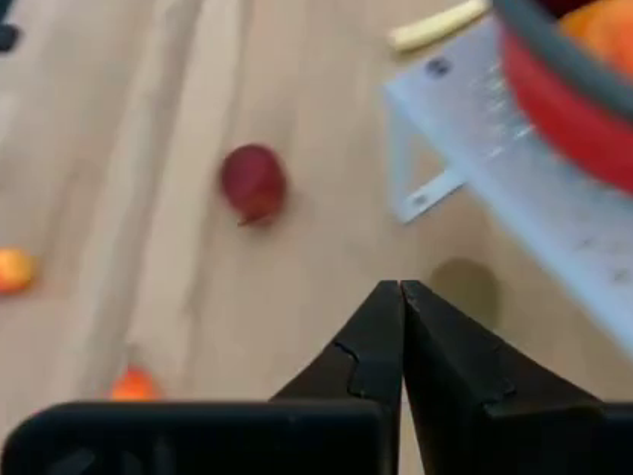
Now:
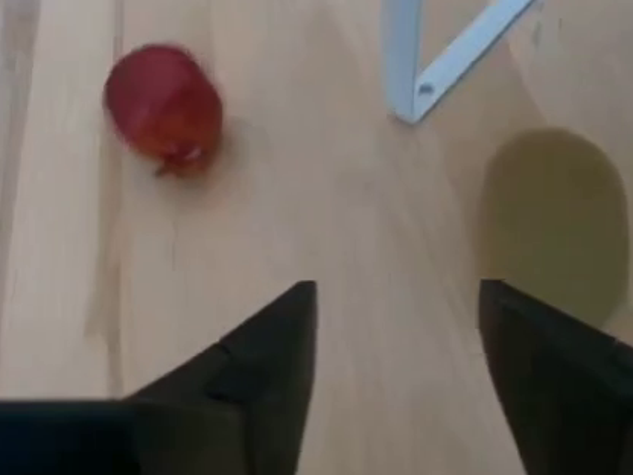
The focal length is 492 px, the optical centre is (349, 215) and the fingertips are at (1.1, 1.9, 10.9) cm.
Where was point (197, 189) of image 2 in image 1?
[261, 234]
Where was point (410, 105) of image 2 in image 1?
[400, 216]
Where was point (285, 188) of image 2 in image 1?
[315, 246]
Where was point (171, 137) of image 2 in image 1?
[253, 207]
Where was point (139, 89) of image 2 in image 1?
[241, 174]
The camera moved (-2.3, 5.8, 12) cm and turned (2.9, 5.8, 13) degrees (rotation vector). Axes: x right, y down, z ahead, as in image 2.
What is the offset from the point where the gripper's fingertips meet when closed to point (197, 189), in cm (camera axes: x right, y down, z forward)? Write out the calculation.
Match in image 1: (261, 234)
Lens distortion: small
Without the rotation = (261, 234) rotated by (-2.9, -5.8, -13) degrees = (218, 285)
Shift in y = 285 - 189 = 96 px
Pixels from centre = 285 - 215 = 70 px
Depth = (focal length * move down - pixels from centre * move ahead) / shift = (492 * 5.8 - 70 * 12) / 96 = (2853.6 - 840) / 96 = 2013.6 / 96 = 21.0 cm
Right of the camera = (x - centre x) * depth / focal length = (197 - 349) * 21.0 / 492 = -6.5 cm
Down from the camera = (y - centre y) * depth / focal length = (189 - 215) * 21.0 / 492 = -1.1 cm
Offset = (right, down, depth) - fingertips = (-6.5, -1.1, 21.0) - (1.1, 1.9, 10.9) = (-7.6, -3.0, 10.1) cm
Between the fingers? no
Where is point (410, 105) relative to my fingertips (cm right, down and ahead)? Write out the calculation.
Match in image 1: (400, 216)
Lens distortion: small
Without the rotation = (400, 216) rotated by (-2.9, -5.8, -13) degrees = (352, 235)
Shift in y = 235 - 105 = 130 px
Pixels from centre = 235 - 215 = 20 px
Depth = (focal length * move down - pixels from centre * move ahead) / shift = (492 * 5.8 - 20 * 12) / 130 = (2853.6 - 240) / 130 = 2613.6 / 130 = 20.1 cm
Right of the camera = (x - centre x) * depth / focal length = (410 - 349) * 20.1 / 492 = 2.5 cm
Down from the camera = (y - centre y) * depth / focal length = (105 - 215) * 20.1 / 492 = -4.5 cm
Offset = (right, down, depth) - fingertips = (2.5, -4.5, 20.1) - (1.1, 1.9, 10.9) = (1.4, -6.4, 9.2) cm
Between the fingers? no
